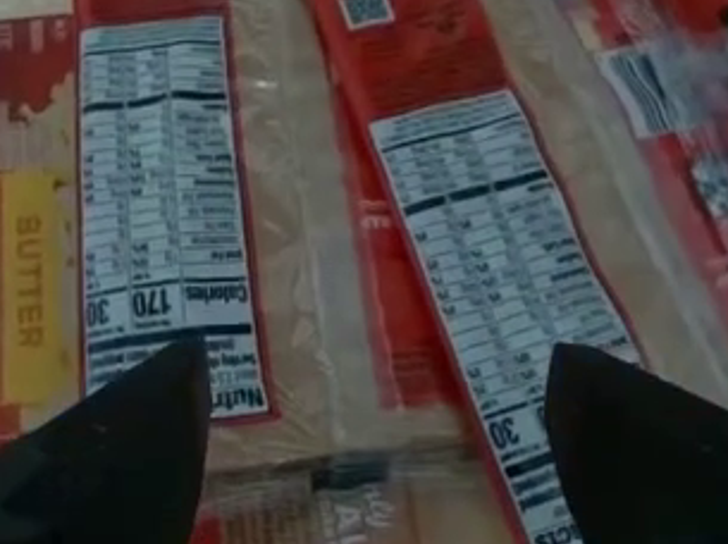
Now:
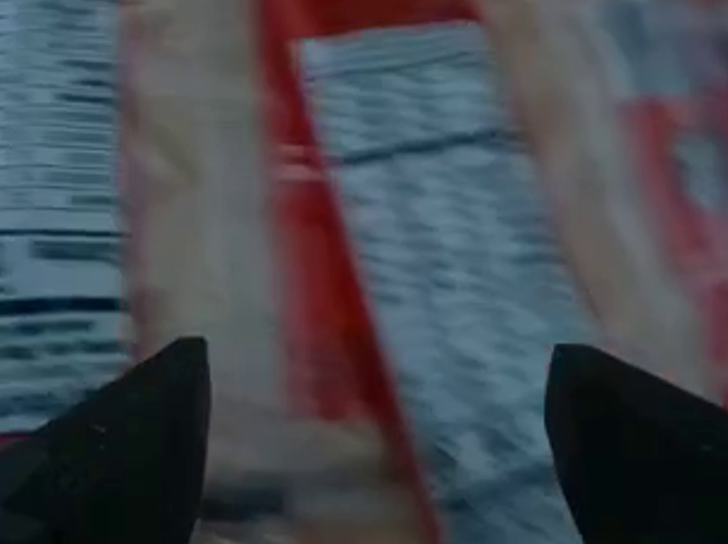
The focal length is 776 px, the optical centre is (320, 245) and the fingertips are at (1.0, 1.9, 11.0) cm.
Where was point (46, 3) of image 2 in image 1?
[182, 116]
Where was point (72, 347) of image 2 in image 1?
[218, 361]
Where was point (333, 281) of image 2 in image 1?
[412, 301]
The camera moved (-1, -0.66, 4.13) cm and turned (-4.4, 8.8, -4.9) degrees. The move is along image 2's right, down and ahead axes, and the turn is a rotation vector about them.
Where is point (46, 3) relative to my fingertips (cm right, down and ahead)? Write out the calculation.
Same point in image 1: (182, 116)
Lens distortion: small
Corrected for the turn = (182, 116) rotated by (4.4, -8.8, 4.9) degrees = (66, 30)
Shift in y = 30 − 3 = 27 px
Pixels from centre = 30 − 245 = -215 px
Depth = (focal length × move down − pixels from centre × move ahead) / shift = (776 × (-0.66) − (-215) × 4.13) / 27 = (-512.16 − (-887.95)) / 27 = 375.79 / 27 = 13.9 cm
Right of the camera = (x − centre x) × depth / focal length = (46 − 320) × 13.9 / 776 = -4.9 cm
Down from the camera = (y − centre y) × depth / focal length = (3 − 245) × 13.9 / 776 = -4.3 cm
Offset = (right, down, depth) − fingertips = (-4.9, -4.3, 13.9) − (1.0, 1.9, 11.0) = (-5.9, -6.2, 2.9) cm
Would closing now pinch that exact spot? no
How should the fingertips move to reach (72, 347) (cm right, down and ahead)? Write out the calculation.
Same point in image 1: (218, 361)
Lens distortion: small
Corrected for the turn = (218, 361) rotated by (4.4, -8.8, 4.9) degrees = (87, 289)
Shift in y = 289 − 347 = -58 px
Pixels from centre = 289 − 245 = 44 px
Depth = (focal length × move down − pixels from centre × move ahead) / shift = (776 × (-0.66) − 44 × 4.13) / (-58) = (-512.16 − 181.72) / (-58) = -693.88 / (-58) = 12.0 cm
Right of the camera = (x − centre x) × depth / focal length = (72 − 320) × 12.0 / 776 = -3.8 cm
Down from the camera = (y − centre y) × depth / focal length = (347 − 245) × 12.0 / 776 = 1.6 cm
Offset = (right, down, depth) − fingertips = (-3.8, 1.6, 12.0) − (1.0, 1.9, 11.0) = (-4.8, -0.3, 1.0) cm
Would closing now pinch that exact spot? maybe
